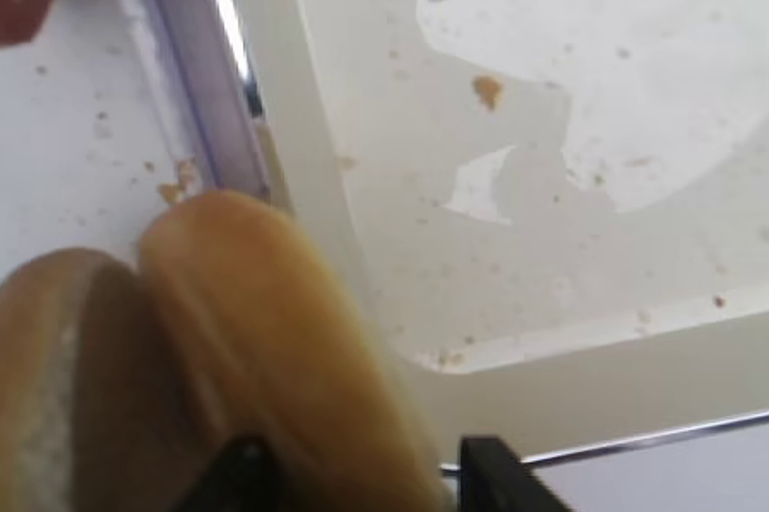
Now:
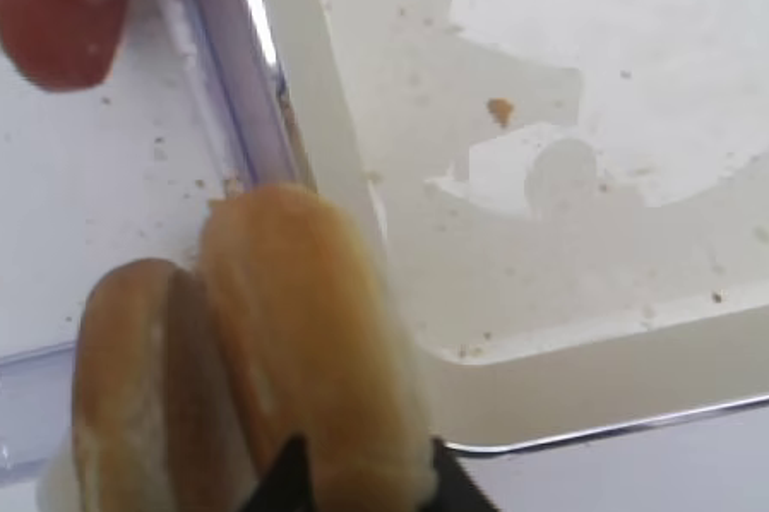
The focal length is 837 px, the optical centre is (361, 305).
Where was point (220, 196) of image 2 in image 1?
[172, 181]
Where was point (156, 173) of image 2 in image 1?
[99, 154]
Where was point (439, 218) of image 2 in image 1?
[418, 210]
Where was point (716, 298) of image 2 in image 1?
[718, 302]
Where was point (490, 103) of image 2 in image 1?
[477, 82]
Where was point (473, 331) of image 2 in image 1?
[453, 336]
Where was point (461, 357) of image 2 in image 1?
[440, 364]
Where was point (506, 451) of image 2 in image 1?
hidden
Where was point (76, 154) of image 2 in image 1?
[6, 130]
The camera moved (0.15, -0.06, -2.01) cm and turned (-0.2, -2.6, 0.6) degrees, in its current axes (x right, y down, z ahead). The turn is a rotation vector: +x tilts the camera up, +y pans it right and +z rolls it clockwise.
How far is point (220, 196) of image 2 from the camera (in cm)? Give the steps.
Same point in image 1: (172, 181)
Lens distortion: small
Corrected for the turn = (172, 181) rotated by (0.2, 2.6, -0.6) degrees = (210, 181)
Shift in y = 181 - 196 = -15 px
Pixels from centre = 181 - 305 = -124 px
Depth = (focal length * move down - pixels from centre * move ahead) / shift = (837 * (-0.06) - (-124) * (-2.01)) / (-15) = (-50.22 - 249.24) / (-15) = -299.46 / (-15) = 20.0 cm
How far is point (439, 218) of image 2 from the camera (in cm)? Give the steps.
Same point in image 1: (418, 210)
Lens distortion: small
Corrected for the turn = (418, 210) rotated by (0.2, 2.6, -0.6) degrees = (455, 206)
Shift in x = 455 - 439 = 16 px
Pixels from centre = 455 - 361 = 94 px
Depth = (focal length * move right - pixels from centre * move ahead) / shift = (837 * 0.15 - 94 * (-2.01)) / 16 = (125.55 - (-188.94)) / 16 = 314.49 / 16 = 19.7 cm
